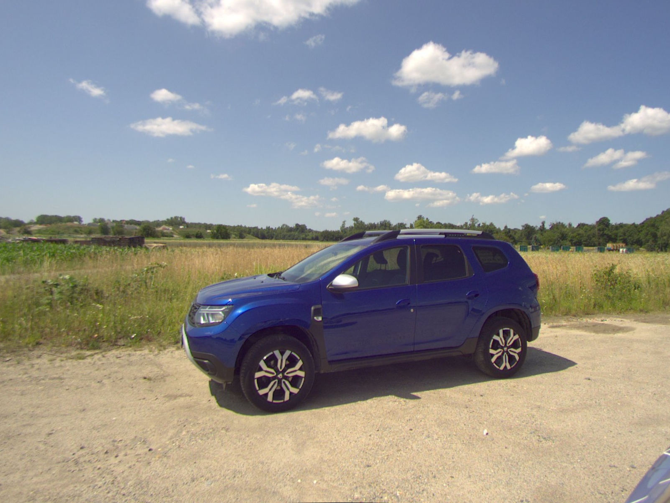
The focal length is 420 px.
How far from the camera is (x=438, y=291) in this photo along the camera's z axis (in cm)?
448

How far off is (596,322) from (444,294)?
612cm

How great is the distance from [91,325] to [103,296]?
169 cm

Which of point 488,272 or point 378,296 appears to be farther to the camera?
point 488,272

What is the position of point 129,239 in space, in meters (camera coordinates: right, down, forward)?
(-26.58, -1.43, 54.26)

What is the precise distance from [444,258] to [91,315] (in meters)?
5.47

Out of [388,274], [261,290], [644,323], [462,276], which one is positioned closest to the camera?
[261,290]

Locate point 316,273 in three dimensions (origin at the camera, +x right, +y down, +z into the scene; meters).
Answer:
(-0.19, 0.22, 4.33)

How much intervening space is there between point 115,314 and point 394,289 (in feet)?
17.0

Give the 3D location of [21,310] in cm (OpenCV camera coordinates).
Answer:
(-480, 87, 648)

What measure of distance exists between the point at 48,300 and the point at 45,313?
67 centimetres

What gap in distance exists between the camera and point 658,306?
33.8 feet

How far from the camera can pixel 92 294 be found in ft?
25.4

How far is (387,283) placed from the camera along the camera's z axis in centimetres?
434

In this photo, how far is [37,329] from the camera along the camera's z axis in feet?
19.7

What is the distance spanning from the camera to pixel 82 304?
24.8 feet

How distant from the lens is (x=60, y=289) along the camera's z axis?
7.35m

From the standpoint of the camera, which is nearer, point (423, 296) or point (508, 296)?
point (423, 296)

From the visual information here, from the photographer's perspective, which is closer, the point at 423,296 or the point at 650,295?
the point at 423,296

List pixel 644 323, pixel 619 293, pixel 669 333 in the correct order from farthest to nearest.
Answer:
pixel 619 293
pixel 644 323
pixel 669 333

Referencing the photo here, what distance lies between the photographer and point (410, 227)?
4.70m

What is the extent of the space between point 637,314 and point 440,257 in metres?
6.26

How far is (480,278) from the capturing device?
4.70 metres
